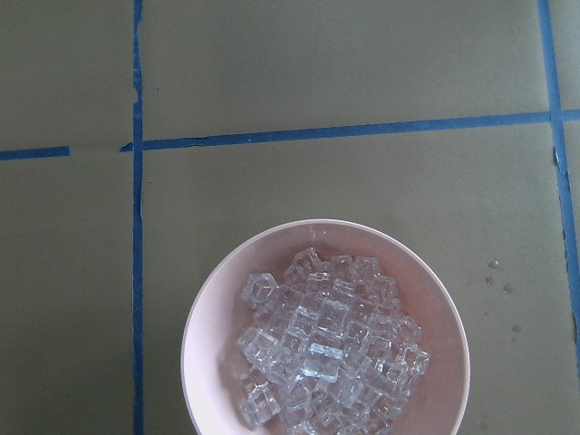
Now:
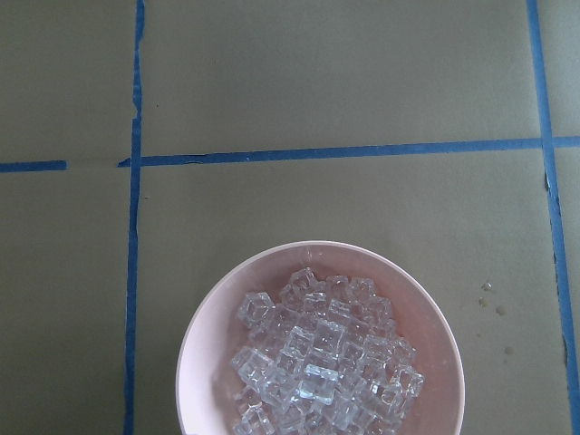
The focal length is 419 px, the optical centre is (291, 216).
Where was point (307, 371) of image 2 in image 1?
[311, 349]
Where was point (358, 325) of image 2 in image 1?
[362, 304]
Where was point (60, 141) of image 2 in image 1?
[62, 127]
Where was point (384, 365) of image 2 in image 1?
[390, 344]
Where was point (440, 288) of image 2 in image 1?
[446, 267]
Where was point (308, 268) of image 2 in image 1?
[311, 248]
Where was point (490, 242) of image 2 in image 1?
[497, 219]
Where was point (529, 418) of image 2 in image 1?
[538, 395]
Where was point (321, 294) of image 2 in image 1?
[325, 274]
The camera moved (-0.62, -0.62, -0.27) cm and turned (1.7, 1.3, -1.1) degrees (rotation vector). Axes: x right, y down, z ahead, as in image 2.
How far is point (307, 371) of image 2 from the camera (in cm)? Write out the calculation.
Match in image 1: (311, 349)
Lens distortion: small
With the camera's turn undone = (311, 349) rotated by (-1.7, -1.3, 1.1) degrees = (299, 363)
Parallax in x = 299 - 307 = -8 px, too small to triangulate
Depth ≈ 33.3 cm
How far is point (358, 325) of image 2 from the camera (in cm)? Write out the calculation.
Match in image 1: (362, 304)
Lens distortion: small
With the camera's turn undone = (362, 304) rotated by (-1.7, -1.3, 1.1) degrees = (351, 318)
Parallax in x = 351 - 358 = -7 px, too small to triangulate
Depth ≈ 35.1 cm
